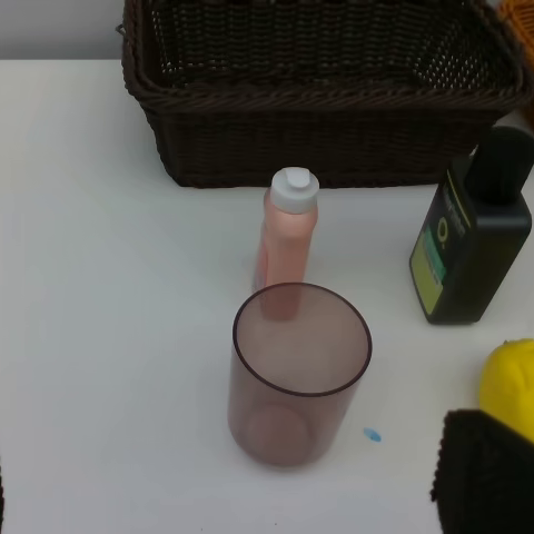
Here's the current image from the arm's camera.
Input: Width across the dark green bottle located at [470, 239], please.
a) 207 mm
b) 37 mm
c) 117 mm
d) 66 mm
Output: d
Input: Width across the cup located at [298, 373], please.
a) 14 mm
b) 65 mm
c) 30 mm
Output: b
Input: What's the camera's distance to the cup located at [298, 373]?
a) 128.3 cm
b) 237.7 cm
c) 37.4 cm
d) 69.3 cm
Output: c
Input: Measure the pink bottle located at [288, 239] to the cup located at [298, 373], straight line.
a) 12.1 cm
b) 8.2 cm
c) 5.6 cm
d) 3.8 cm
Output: b
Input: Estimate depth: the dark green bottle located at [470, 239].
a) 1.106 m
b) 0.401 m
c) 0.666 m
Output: b
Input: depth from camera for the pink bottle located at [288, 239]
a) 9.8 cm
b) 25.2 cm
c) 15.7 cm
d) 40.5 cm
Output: d
